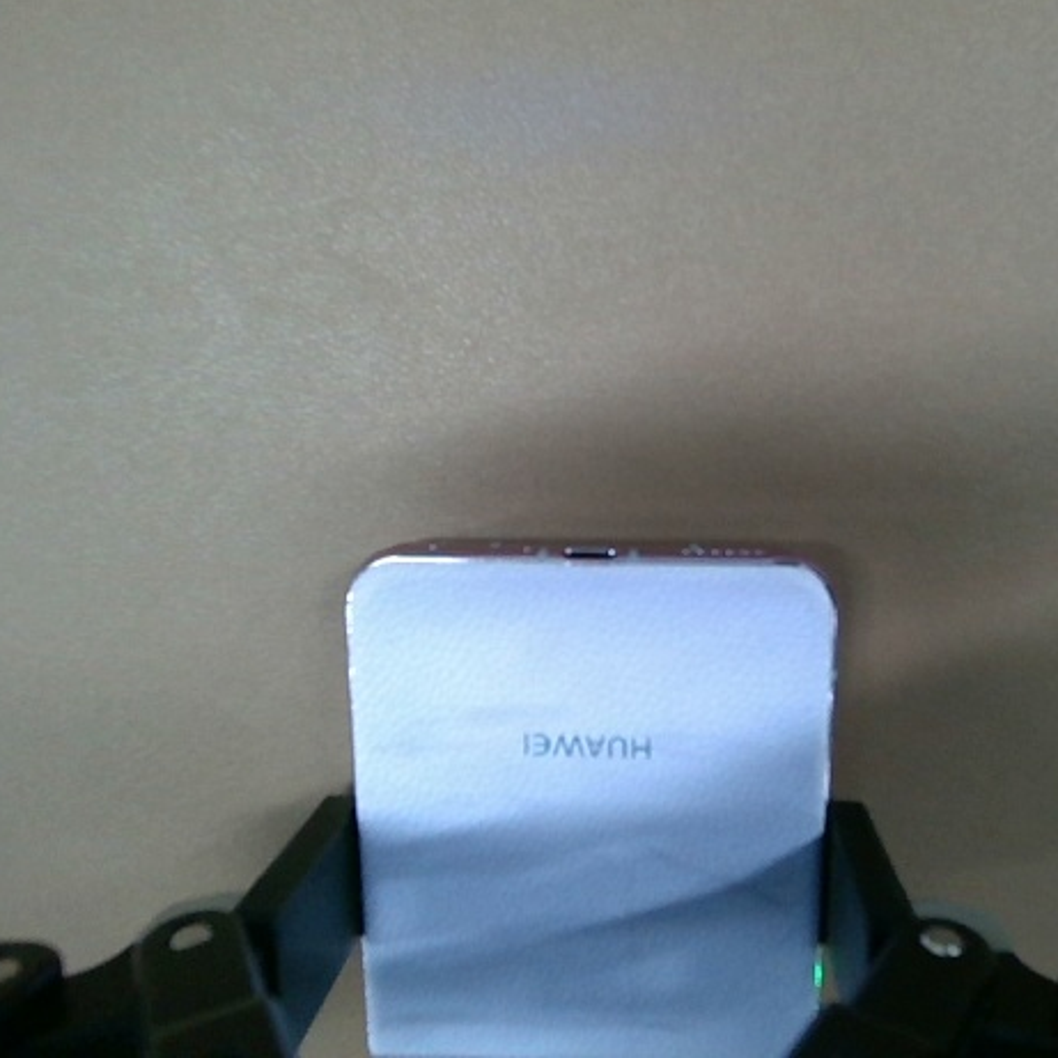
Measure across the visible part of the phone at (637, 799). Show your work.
Real size ≈ 7.2 cm
Opposite edges: (356, 799), (825, 799)
Size in the image = 825 - 356 = 469 px
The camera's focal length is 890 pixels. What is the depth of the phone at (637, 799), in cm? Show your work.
Distance from the camera = focal length · real size / size in the image = 890 · 7.2 / 469 = 13.7 cm
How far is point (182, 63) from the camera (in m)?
0.138
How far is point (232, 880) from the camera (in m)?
0.154
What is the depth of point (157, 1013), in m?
0.096
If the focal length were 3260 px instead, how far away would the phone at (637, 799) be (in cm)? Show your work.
Distance from the camera = focal length · real size / size in the image = 3260 · 7.2 / 469 = 50.0 cm
